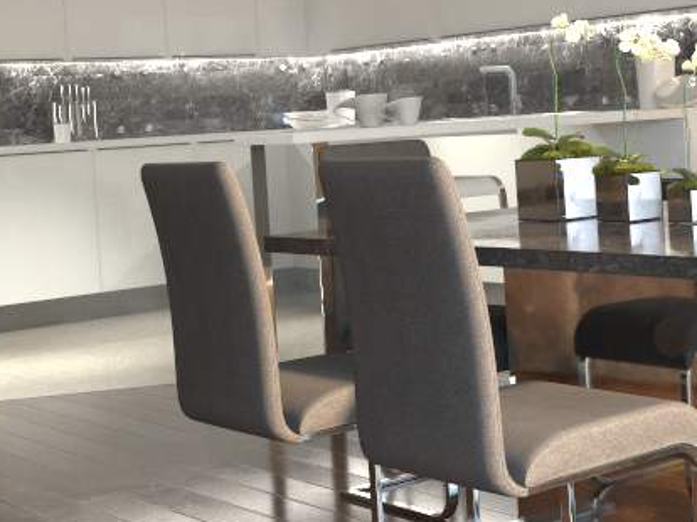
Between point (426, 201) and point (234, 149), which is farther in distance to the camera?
point (234, 149)

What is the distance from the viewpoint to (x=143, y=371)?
22.0ft

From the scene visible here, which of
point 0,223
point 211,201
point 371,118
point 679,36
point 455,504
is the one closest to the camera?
point 211,201

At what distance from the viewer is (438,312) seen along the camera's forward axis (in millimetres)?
2473

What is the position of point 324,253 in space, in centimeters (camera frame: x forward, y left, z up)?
(350, 5, 2)

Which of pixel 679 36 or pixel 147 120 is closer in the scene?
pixel 679 36

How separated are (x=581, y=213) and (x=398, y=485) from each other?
111 centimetres

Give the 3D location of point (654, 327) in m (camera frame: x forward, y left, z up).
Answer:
(3.26, -0.68, -0.15)

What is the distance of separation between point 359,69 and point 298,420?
22.5 feet

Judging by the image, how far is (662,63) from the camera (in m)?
3.48

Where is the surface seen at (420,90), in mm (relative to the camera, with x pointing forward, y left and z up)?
(9202, -439, 1058)

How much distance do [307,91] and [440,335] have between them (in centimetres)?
767

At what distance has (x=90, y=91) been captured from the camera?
8995 millimetres

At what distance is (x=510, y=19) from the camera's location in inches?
310

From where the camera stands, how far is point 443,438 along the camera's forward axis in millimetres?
2515

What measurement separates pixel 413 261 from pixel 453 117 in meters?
6.53

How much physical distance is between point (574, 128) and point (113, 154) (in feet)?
9.51

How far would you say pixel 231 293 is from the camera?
10.0 ft

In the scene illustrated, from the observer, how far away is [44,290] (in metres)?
8.52

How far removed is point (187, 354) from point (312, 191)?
19.2ft

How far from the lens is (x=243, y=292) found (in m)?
3.02

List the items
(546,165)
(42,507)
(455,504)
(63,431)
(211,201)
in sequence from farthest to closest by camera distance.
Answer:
1. (63,431)
2. (42,507)
3. (455,504)
4. (546,165)
5. (211,201)

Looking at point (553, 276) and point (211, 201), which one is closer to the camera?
point (211, 201)
